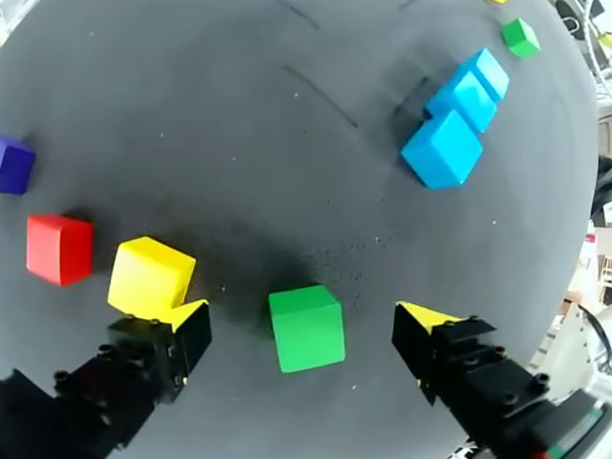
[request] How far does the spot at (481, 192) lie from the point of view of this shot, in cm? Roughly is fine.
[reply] 15 centimeters
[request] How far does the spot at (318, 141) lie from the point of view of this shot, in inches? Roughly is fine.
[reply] 5 inches
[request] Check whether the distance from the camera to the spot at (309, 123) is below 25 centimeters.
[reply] yes
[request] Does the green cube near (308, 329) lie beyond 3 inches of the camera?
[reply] yes
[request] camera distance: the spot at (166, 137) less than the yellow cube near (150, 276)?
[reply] no
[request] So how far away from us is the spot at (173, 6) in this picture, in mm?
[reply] 103 millimeters
